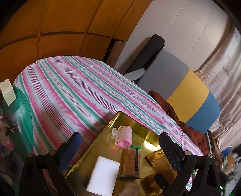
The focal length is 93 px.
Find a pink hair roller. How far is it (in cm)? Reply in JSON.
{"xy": [123, 137], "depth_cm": 23.6}
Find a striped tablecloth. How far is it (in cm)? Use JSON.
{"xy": [72, 90], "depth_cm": 32.0}
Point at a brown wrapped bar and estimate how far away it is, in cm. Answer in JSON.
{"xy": [131, 160], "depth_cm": 21.6}
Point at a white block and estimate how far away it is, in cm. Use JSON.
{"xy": [104, 175], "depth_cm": 16.0}
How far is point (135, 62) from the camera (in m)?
1.039
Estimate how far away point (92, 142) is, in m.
0.185
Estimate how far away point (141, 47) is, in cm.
108.1
